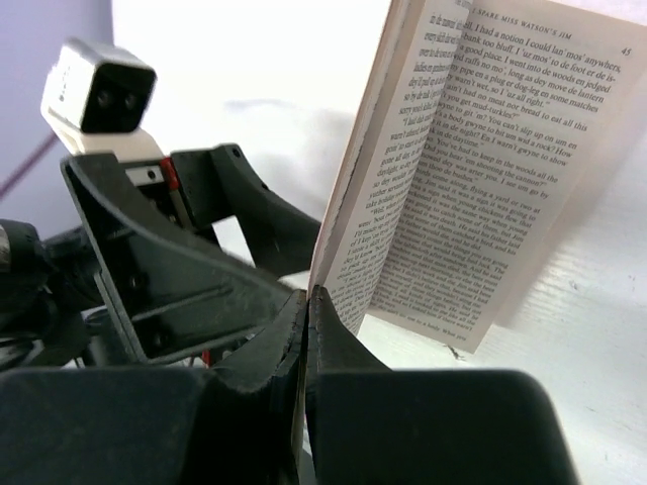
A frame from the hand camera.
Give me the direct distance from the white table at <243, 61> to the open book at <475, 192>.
0.268 metres

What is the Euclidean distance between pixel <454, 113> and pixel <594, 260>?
0.113 metres

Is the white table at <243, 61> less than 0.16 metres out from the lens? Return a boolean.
false

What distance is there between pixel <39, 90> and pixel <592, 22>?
0.645 metres

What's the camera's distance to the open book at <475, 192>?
0.244 metres

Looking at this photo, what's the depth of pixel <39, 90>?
0.549 metres

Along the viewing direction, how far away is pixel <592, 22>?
0.197 metres

